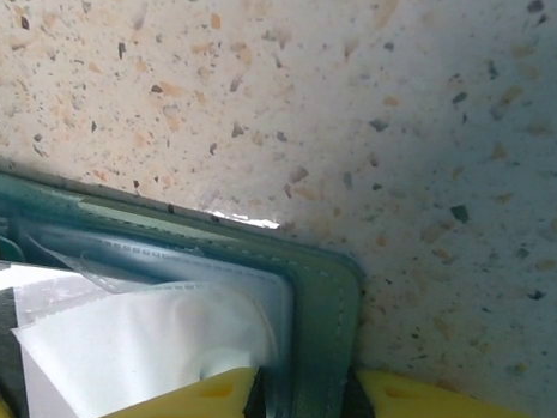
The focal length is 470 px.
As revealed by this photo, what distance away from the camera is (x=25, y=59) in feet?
0.30

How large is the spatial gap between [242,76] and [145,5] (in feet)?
0.07

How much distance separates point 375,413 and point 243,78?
0.06m

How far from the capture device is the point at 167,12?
7.6 cm

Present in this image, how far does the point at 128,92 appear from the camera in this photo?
85mm

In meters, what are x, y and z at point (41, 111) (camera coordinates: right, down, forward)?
(-0.047, -0.019, 0.096)

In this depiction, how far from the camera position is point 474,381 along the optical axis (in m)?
0.08

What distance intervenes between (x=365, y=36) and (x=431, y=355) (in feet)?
0.18

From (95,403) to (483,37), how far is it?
0.344 feet

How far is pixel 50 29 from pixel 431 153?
71mm

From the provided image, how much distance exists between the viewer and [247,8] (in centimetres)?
7.1

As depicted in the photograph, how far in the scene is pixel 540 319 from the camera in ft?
0.23

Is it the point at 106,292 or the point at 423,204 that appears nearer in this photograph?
the point at 423,204

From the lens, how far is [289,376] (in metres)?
0.09

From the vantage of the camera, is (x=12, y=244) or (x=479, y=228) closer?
(x=479, y=228)

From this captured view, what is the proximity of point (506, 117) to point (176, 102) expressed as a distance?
53 mm

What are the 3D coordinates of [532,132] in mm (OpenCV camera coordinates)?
(34, -10, 61)

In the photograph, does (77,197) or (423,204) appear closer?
(423,204)

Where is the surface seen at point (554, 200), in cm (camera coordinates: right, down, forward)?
(3.8, -0.1, 6.3)

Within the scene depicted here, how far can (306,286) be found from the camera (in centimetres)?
8.4

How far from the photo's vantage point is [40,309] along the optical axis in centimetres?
10.1
